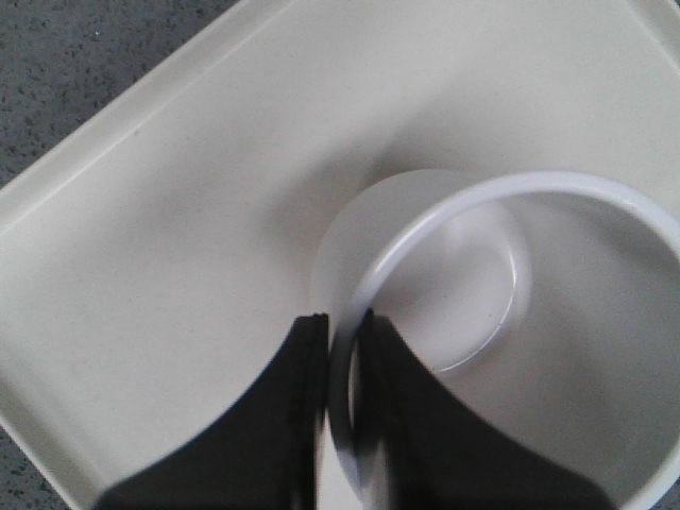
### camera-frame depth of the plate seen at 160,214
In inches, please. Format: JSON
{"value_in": 8.2}

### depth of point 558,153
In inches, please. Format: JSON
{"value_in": 8.6}

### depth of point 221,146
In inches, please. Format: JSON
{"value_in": 8.3}

